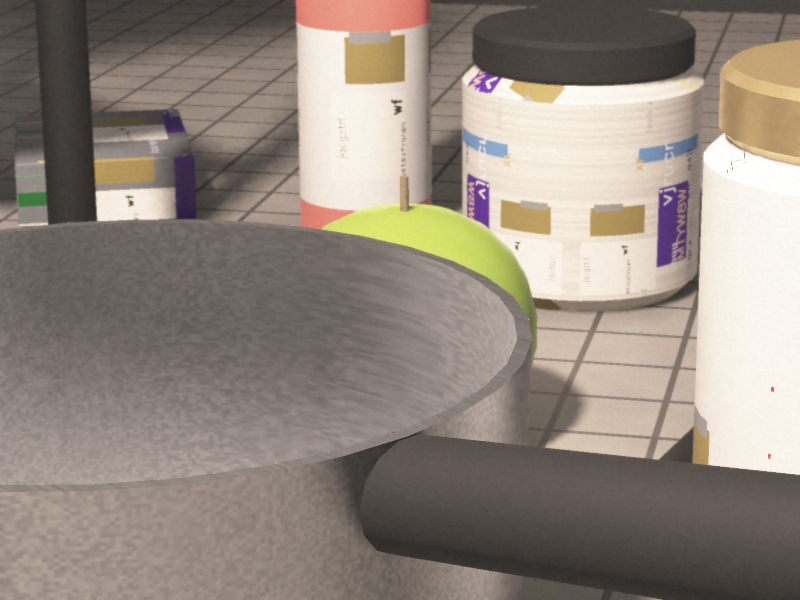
- range to the surface at <436, 259>: 18.9 inches
- farthest of the surface at <291, 375> and the jar at <587, 151>: The jar at <587, 151>
- the box at <125, 167> observed depth: 33.9 inches
